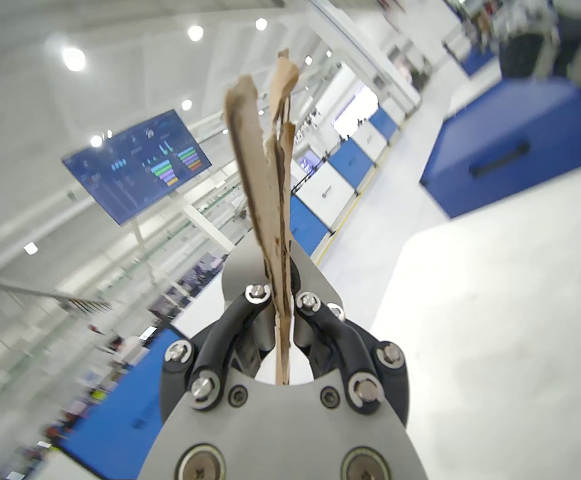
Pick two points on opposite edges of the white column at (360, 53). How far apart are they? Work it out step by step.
Physical size ≈ 69.1 cm
Endpoints: (349, 64), (372, 42)
Size in pixels = √((372 - 349)² + (64 - 42)²) = 32 px
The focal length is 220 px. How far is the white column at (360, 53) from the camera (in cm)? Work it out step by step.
Distance from the camera = focal length × physical size / size in pixels = 220 × 69.1 / 32 = 475.1 cm
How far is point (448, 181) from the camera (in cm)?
63.1
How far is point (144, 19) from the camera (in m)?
2.693
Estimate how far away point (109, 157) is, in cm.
249.7
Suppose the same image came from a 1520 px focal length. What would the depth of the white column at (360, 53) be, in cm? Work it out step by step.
Distance from the camera = focal length × physical size / size in pixels = 1520 × 69.1 / 32 = 3282.2 cm
